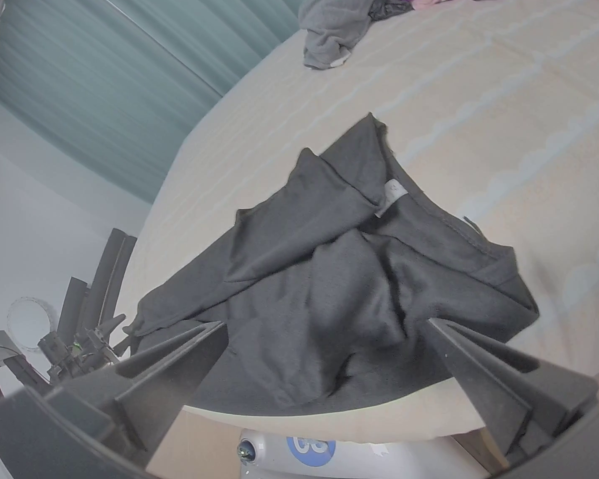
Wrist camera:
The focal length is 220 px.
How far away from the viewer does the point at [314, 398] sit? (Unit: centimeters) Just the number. 11.1
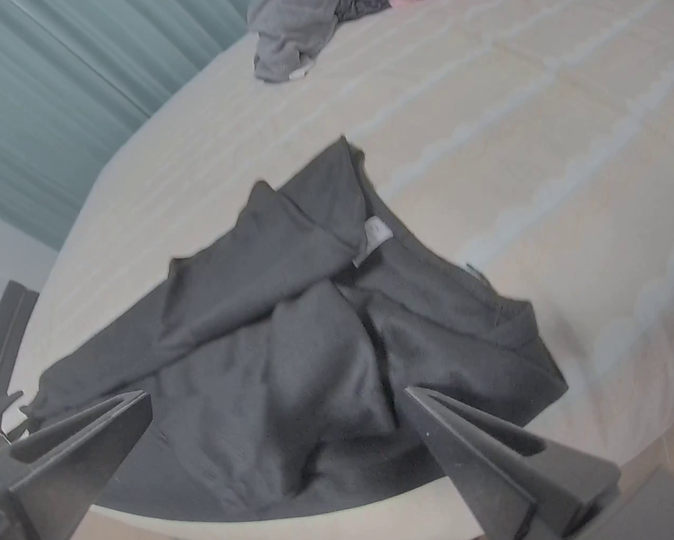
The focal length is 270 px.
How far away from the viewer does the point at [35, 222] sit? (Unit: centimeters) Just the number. 133.9
